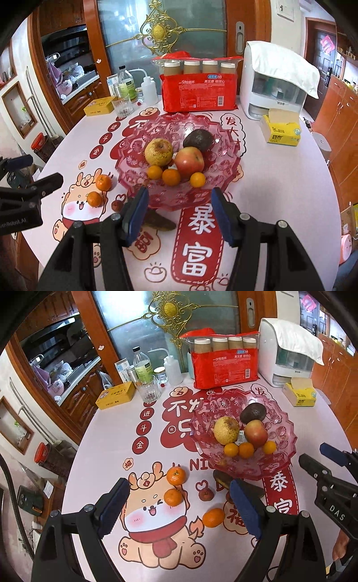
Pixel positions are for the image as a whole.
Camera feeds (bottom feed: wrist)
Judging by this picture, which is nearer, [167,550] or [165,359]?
[167,550]

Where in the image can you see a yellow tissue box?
(300, 395)

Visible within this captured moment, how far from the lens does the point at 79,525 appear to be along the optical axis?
5.0 centimetres

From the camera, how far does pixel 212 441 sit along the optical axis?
1.097 feet

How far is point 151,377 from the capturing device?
1.781 ft

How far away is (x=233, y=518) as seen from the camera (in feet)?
0.804

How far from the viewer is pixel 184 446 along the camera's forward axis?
37.1cm

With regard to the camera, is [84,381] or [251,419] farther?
[84,381]

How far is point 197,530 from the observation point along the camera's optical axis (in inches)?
9.71

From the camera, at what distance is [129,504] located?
1.006ft

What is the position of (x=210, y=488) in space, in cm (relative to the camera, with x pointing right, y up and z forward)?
(7.4, -10.3, 29.5)

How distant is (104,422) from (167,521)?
0.459 m

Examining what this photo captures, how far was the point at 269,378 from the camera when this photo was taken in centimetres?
42.0

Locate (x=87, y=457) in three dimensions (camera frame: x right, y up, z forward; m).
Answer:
(-0.332, -0.055, 0.423)

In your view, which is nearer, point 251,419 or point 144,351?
point 251,419

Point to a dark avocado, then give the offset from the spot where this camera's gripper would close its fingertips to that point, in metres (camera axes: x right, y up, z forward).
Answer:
(253,412), offset (0.196, 0.112, 0.184)

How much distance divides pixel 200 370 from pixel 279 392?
13.44 inches

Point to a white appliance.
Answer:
(288, 356)

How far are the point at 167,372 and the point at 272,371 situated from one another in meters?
0.423

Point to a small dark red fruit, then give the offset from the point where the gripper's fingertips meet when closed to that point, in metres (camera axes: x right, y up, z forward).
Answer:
(206,495), offset (0.058, -0.072, 0.134)

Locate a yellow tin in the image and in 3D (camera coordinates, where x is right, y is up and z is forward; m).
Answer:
[115, 398], at (-0.274, 0.193, 0.535)

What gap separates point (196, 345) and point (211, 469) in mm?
383

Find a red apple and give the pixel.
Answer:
(256, 434)
